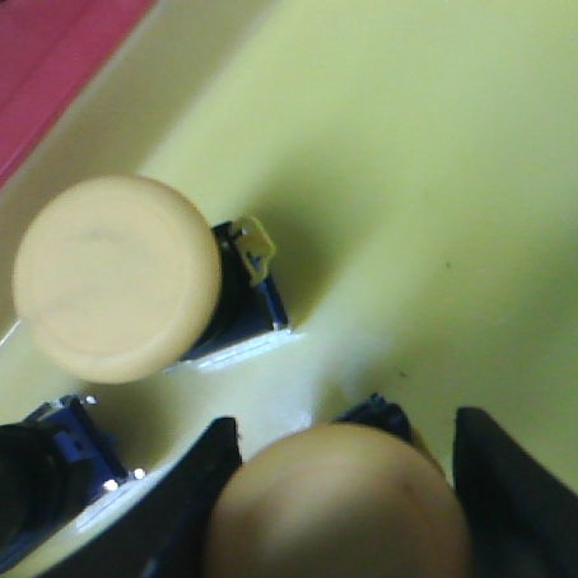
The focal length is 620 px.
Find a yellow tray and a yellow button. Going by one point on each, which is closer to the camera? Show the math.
Yellow tray: pixel (500, 191), depth ≈ 17.9 cm
Yellow button: pixel (119, 273), depth ≈ 11.0 cm
Comparison: 11.0 < 17.9
Closer to the camera: yellow button
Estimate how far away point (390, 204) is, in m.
0.182
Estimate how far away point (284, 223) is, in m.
0.185
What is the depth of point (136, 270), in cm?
11.0
